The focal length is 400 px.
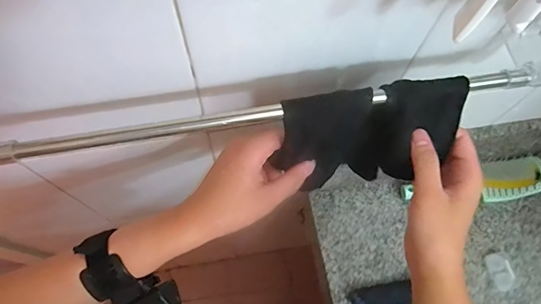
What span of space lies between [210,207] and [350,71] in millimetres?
178

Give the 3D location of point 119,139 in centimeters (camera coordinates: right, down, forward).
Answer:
(-11.4, -1.0, 30.1)

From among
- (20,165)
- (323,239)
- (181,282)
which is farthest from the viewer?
(181,282)

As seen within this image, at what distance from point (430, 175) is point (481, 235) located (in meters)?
0.432

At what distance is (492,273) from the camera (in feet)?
2.105

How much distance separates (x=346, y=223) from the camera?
66.4cm

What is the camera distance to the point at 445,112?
327 mm

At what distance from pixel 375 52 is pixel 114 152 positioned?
29.0cm

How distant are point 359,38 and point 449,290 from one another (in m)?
0.214

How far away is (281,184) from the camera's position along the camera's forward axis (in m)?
0.351

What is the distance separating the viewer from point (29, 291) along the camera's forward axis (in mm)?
321

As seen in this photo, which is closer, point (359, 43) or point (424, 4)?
point (424, 4)

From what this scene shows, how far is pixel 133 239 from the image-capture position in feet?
1.111

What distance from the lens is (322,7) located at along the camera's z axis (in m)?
0.286

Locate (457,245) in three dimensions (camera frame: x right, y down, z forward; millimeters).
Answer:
(149, 75, 321)

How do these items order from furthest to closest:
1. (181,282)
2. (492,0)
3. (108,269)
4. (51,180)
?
(181,282)
(51,180)
(108,269)
(492,0)

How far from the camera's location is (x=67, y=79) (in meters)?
0.334

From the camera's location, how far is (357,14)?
0.299m

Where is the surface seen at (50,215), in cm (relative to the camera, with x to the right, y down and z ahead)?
(-32.5, 9.4, 58.6)

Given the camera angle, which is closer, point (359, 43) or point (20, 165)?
point (359, 43)

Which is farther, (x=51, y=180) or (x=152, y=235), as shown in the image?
(x=51, y=180)

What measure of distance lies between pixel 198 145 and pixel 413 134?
0.240m

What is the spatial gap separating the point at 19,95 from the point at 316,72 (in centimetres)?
25.0
